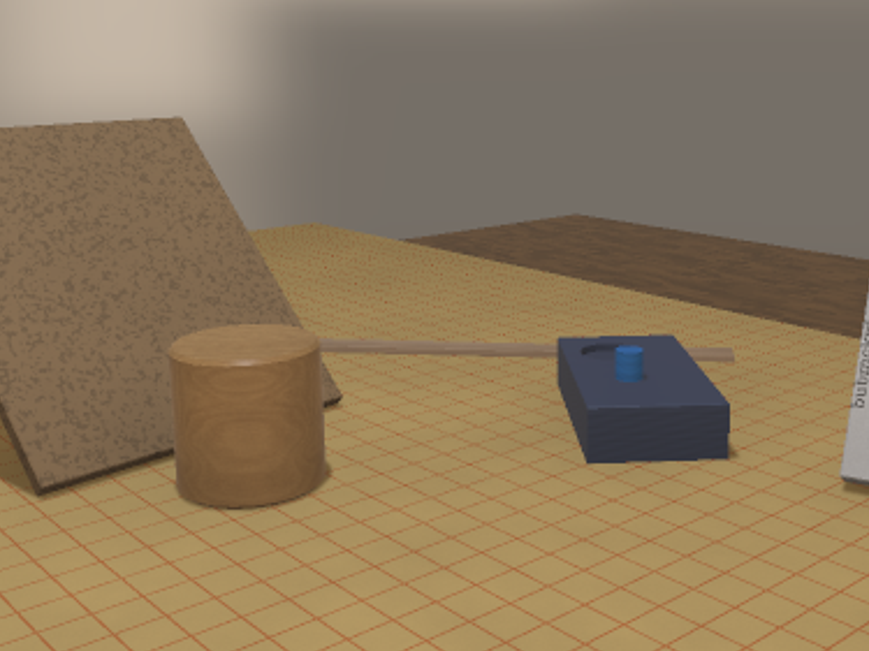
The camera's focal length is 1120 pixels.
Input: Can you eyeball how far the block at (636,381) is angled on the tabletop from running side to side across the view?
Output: Approximately 90°
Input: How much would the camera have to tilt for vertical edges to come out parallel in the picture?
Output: Approximately 14°
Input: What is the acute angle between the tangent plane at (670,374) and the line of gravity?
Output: Approximately 90°
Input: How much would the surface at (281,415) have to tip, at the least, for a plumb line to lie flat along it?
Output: Approximately 0°
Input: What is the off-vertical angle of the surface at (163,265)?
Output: Approximately 44°
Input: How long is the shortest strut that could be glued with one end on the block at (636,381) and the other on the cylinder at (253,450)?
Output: Approximately 3.6 inches
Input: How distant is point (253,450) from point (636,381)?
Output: Approximately 5.7 inches
